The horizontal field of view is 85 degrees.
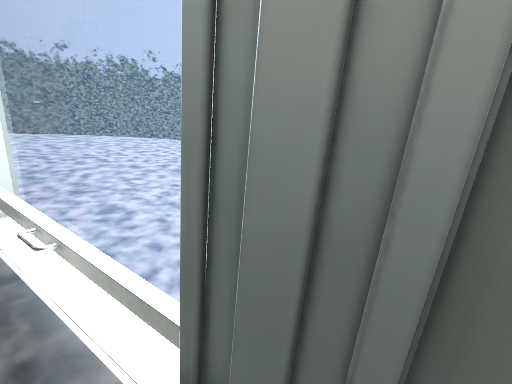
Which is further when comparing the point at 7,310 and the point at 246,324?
the point at 7,310

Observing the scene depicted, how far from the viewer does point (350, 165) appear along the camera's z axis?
11.1cm

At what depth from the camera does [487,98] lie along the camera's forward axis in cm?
7.9

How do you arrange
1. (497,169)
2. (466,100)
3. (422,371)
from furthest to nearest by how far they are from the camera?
(422,371), (497,169), (466,100)

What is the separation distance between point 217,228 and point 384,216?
9.1cm

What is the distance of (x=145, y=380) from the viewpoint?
44.0 cm

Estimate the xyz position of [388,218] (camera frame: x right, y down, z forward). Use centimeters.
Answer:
(4.9, 1.0, 10.2)

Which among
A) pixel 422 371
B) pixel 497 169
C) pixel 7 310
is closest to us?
pixel 497 169

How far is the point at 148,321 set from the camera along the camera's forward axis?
41.3 cm

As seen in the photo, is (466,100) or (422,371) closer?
(466,100)

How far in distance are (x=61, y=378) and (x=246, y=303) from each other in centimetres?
16.8

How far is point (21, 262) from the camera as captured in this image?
2.286ft

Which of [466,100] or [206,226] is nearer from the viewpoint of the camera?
[466,100]

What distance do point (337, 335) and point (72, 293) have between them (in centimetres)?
66.9

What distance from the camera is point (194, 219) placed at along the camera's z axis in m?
0.16

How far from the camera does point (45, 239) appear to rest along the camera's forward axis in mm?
588

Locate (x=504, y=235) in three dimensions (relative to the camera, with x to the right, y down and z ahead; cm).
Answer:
(9.3, 1.6, 10.4)

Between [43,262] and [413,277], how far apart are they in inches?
33.95

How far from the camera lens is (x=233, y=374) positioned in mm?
168

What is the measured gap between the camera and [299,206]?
119 millimetres

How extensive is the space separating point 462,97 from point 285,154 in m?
0.06

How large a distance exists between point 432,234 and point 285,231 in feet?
0.18

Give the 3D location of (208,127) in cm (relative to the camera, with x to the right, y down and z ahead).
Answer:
(-2.5, -3.3, 14.4)
